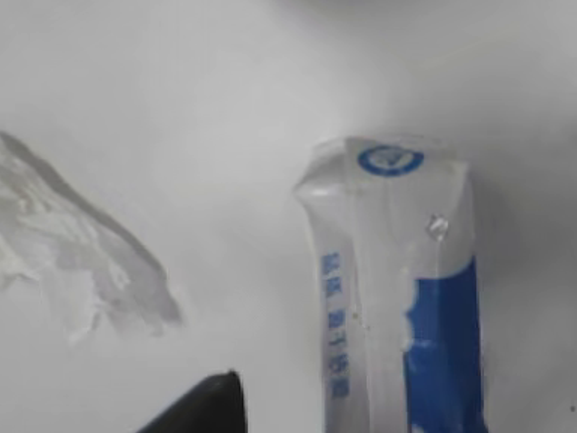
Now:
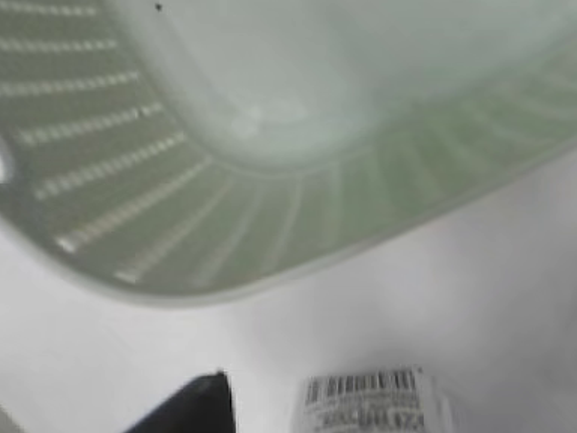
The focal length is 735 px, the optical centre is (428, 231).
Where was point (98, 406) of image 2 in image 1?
[136, 166]
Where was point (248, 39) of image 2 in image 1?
out of view
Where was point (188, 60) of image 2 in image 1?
out of view
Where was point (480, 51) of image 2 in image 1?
out of view
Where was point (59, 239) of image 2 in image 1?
out of view
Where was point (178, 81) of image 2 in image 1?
out of view
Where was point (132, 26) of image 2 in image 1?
out of view
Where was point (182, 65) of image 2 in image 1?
out of view
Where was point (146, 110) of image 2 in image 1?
out of view
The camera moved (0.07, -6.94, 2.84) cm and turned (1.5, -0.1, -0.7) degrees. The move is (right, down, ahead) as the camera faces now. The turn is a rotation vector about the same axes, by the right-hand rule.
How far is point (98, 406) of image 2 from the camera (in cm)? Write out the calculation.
Match in image 1: (136, 166)
Lens distortion: small
Without the rotation = (136, 166) rotated by (-1.5, 0.1, 0.7) degrees = (139, 182)
Shift in y = 182 - 406 = -224 px
Pixels from centre = 182 - 231 = -49 px
Depth = (focal length * move down - pixels from centre * move ahead) / shift = (735 * (-6.94) - (-49) * 2.84) / (-224) = (-5100.9 - (-139.16)) / (-224) = -4961.74 / (-224) = 22.2 cm
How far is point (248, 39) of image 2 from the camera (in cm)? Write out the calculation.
Match in image 1: out of view, so can't triangulate
Estimated depth ~ 21.0 cm
